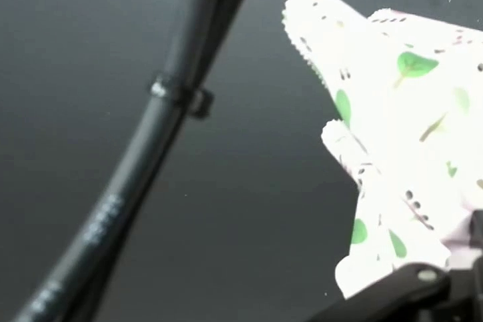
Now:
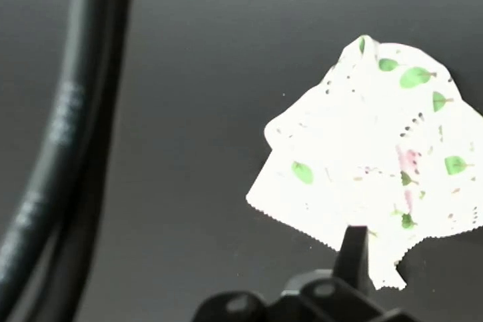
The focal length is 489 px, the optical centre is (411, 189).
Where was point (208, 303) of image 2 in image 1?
on the gripper
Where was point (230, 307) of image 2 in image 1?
on the gripper
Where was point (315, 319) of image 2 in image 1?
on the gripper
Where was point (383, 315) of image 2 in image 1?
on the gripper
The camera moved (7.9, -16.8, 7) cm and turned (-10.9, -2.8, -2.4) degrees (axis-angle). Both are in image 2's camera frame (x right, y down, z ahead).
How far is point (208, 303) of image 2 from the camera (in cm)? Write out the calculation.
Match in image 1: it moves with the camera, so can't triangulate
Depth ~ 10.8 cm
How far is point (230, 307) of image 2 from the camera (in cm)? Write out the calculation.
Match in image 1: it moves with the camera, so can't triangulate
Depth ~ 10.5 cm
